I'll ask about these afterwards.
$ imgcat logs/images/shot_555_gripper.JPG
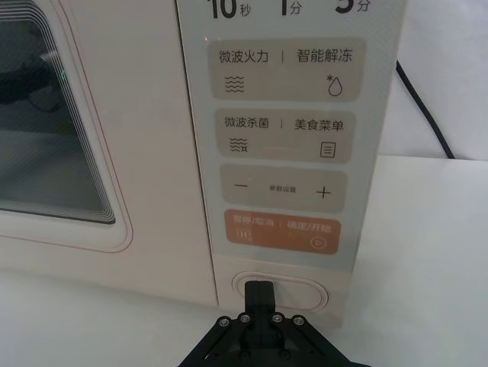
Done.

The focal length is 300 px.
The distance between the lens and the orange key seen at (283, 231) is 6.1 inches.
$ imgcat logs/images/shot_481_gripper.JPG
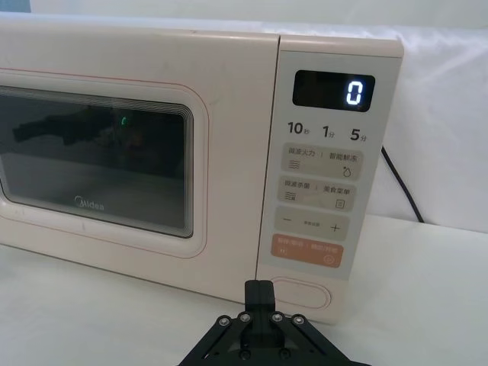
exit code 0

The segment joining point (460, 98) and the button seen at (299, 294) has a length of 14.8 inches.
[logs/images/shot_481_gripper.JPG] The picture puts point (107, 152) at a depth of 10.9 inches.
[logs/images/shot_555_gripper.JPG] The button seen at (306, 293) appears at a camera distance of 7.0 inches.
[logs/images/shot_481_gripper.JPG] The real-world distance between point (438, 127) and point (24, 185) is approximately 21.8 inches.
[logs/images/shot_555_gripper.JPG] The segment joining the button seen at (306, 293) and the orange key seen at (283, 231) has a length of 1.9 inches.
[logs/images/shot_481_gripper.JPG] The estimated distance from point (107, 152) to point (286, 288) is 8.1 inches.
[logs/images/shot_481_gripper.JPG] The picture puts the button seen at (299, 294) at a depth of 10.8 inches.
